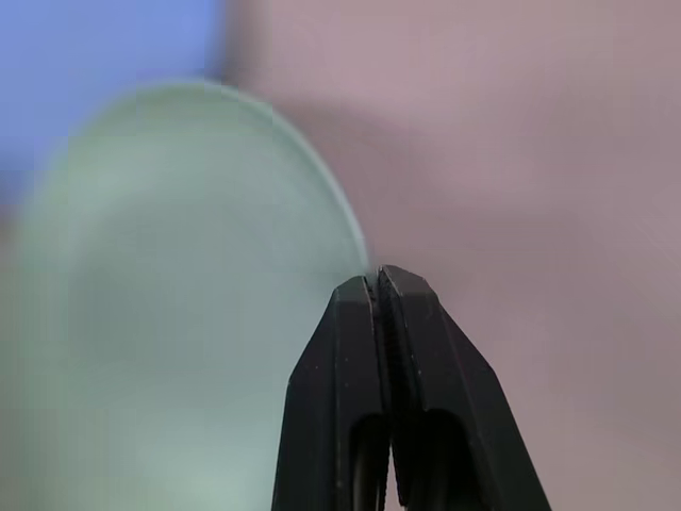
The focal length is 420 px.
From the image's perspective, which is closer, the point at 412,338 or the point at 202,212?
the point at 412,338

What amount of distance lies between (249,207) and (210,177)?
18 mm

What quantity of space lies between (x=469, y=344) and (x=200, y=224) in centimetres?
10.0

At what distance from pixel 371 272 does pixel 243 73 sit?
128 mm

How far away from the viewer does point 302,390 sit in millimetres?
66

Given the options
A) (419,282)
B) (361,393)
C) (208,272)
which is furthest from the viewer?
(208,272)

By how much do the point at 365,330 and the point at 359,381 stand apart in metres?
0.011

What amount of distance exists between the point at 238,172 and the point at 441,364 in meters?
0.093

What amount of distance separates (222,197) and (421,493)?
0.103 m

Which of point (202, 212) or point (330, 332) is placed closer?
point (330, 332)

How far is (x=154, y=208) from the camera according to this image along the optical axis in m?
0.150

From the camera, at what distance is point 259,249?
13.0 cm

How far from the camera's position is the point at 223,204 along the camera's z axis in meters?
0.136

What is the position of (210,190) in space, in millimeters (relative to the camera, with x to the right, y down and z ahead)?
(-41, -21, 138)

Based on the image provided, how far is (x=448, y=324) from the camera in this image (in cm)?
7.4

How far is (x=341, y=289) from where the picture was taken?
86 millimetres

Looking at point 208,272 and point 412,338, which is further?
point 208,272

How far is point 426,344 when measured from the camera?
0.225 ft

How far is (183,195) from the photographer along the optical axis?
143 millimetres

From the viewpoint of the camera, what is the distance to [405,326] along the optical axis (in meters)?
0.072

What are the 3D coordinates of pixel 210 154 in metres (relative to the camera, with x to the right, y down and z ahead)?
(-0.041, -0.032, 0.137)

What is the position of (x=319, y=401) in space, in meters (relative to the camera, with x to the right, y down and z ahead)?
(-0.002, 0.022, 0.063)

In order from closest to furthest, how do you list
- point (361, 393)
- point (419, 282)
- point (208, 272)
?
1. point (361, 393)
2. point (419, 282)
3. point (208, 272)
